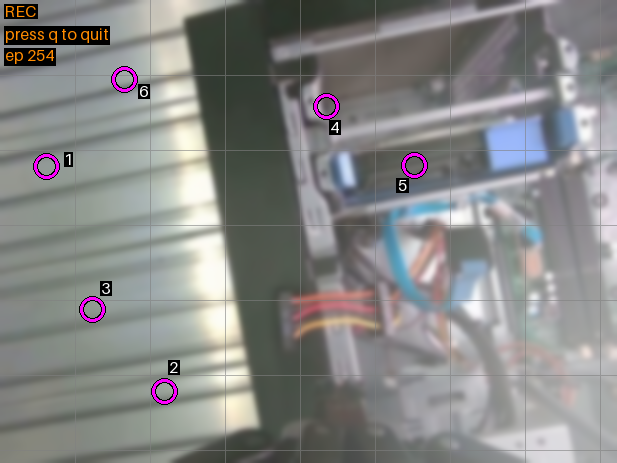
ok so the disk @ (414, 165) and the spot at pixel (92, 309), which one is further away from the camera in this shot The spot at pixel (92, 309)
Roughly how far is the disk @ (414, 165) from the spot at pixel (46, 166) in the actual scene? 33.3 cm
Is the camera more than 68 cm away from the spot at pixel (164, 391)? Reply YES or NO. NO
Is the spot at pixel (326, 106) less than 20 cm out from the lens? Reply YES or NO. NO
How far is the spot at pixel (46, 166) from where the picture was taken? 36.5 cm
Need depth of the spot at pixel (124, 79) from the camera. 36.4 cm
